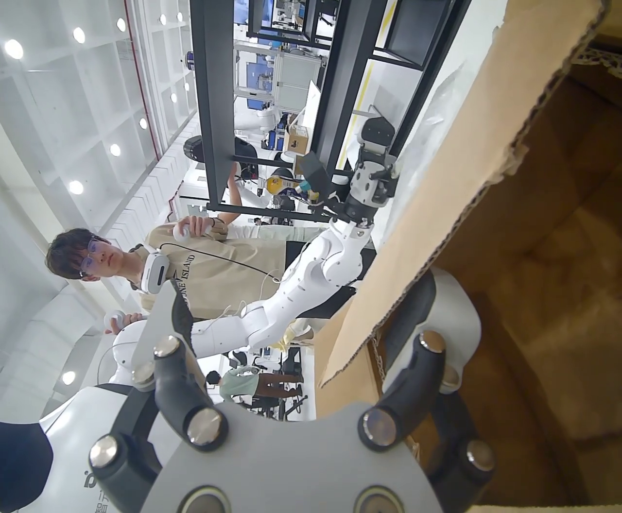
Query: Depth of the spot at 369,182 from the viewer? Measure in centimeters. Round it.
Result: 35cm.
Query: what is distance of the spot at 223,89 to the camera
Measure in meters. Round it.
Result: 0.62m.
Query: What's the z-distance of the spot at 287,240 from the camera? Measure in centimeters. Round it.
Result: 104cm.
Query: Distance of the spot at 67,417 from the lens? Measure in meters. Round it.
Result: 0.35m.
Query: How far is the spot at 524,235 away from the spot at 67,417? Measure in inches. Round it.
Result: 26in.
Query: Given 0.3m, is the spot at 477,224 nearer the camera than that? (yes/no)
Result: Yes.
